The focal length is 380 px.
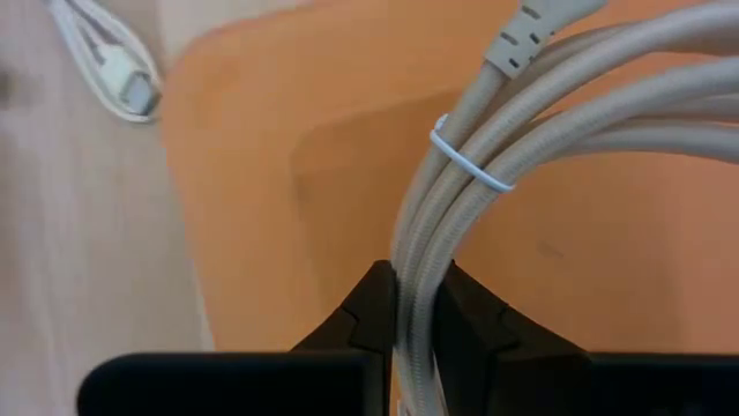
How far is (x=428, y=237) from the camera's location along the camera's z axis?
0.288 feet

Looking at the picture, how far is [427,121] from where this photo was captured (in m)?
0.141

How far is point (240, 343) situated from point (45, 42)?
14.7 cm

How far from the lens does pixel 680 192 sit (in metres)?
0.135

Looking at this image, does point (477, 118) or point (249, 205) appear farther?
point (249, 205)

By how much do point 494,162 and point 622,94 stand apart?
2.7 cm

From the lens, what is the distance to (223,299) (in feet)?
0.483

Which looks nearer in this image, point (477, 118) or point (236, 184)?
point (477, 118)

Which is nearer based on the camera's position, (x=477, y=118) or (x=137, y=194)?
(x=477, y=118)

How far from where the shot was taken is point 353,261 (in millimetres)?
143

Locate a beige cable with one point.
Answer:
(502, 136)

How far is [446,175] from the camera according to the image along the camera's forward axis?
0.084 meters

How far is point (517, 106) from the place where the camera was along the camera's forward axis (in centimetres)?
7.7

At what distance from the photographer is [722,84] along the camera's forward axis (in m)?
0.072

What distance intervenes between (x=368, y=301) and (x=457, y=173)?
33 mm

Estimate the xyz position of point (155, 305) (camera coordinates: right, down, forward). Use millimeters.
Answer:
(-87, 38, 149)

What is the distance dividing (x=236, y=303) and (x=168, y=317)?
0.095 ft

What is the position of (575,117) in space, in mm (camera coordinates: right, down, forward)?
(41, -19, 75)
